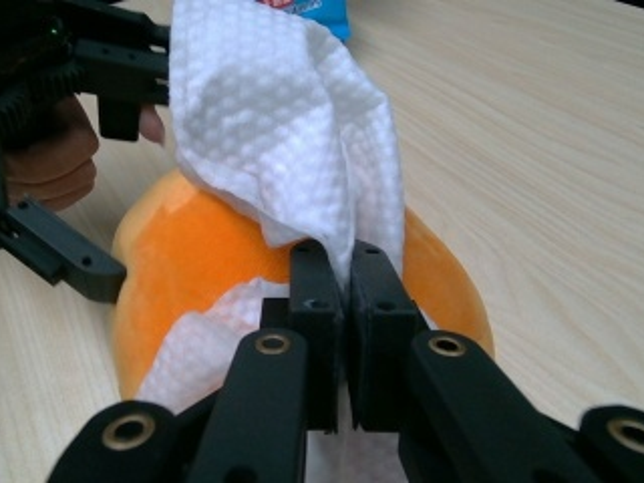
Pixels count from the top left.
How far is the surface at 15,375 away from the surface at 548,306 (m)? About 0.262 m
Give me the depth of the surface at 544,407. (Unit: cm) About 19.2 cm
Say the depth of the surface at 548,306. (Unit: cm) About 22.3 cm
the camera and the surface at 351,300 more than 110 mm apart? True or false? False
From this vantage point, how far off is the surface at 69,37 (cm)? About 17.3 cm
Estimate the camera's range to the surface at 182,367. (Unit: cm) About 9.2 cm
